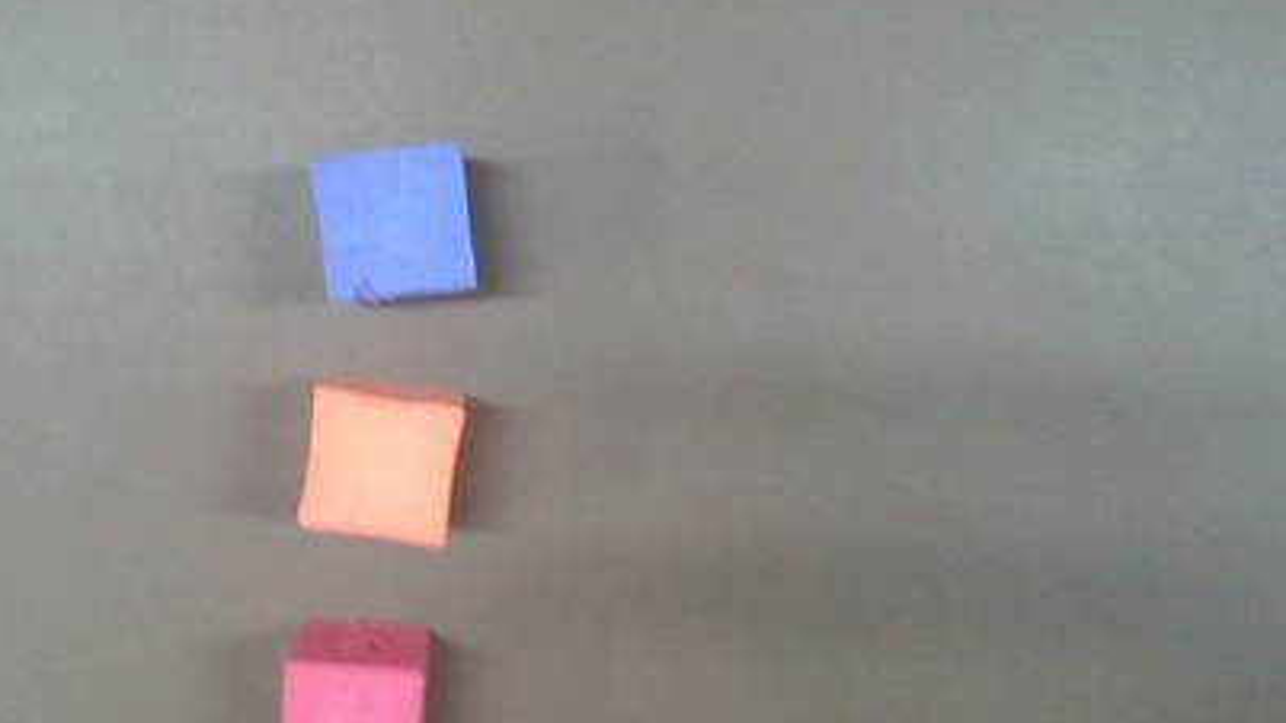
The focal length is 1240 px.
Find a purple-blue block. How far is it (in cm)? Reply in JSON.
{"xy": [395, 222], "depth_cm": 50.7}
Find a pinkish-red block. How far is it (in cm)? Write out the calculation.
Position in the image: (353, 711)
Edge pixels: (279, 711), (427, 711)
Span in the image = 427 - 279 = 148 px
True span ≈ 6.4 cm
Distance = focal length × true span / span in the image = 1240 × 6.4 / 148 = 53.6 cm
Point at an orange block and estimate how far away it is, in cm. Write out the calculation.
Position in the image: (385, 465)
Edge pixels: (304, 454), (456, 473)
Span in the image = √((456 - 304)² + (473 - 454)²) = 153 px
True span ≈ 6.7 cm
Distance = focal length × true span / span in the image = 1240 × 6.7 / 153 = 54.3 cm
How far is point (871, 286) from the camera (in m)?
0.568
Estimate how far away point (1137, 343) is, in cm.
57.3
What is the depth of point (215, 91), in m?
0.551
